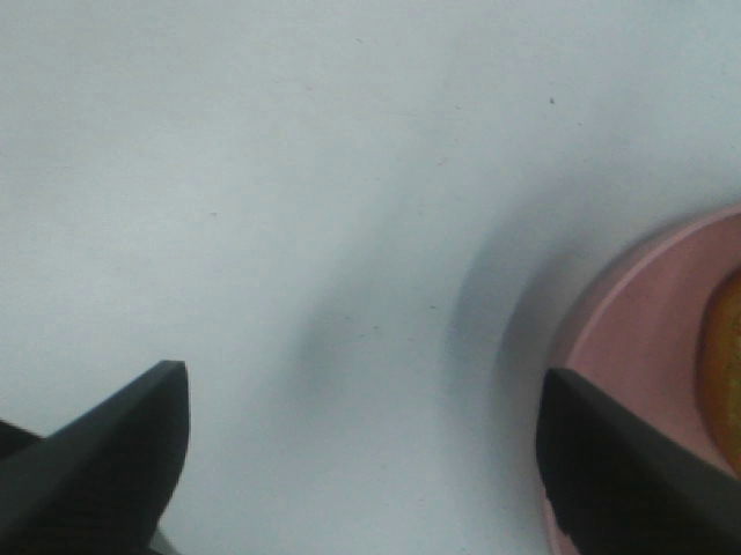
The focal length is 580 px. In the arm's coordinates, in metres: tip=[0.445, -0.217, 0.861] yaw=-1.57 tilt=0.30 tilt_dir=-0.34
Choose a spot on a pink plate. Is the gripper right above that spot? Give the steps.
Pink plate: pixel (647, 348)
Where the gripper would land: (334, 311)
Offset right in the picture: about 0.126 m
Offset up in the picture: about -0.013 m
Picture right, in the arm's axes = (cos(yaw), sin(yaw)) = (cos(-1.57), sin(-1.57)) = (0.001, -1.000)
Picture up, in the arm's axes = (-sin(yaw), cos(yaw)) = (1.000, 0.001)
Move = offset right * picture right + offset up * picture up = 0.126 * (0.001, -1.000) + (-0.013) * (1.000, 0.001) = (-0.013, -0.126) m
New position = tip + move = (0.445, -0.217) + (-0.013, -0.126) = (0.432, -0.343) m
Distance to move = sqrt((-0.013)^2 + (-0.126)^2) = 0.127 m
Lined up (within 0.02 m)? 0.127 >= 0.02, so no
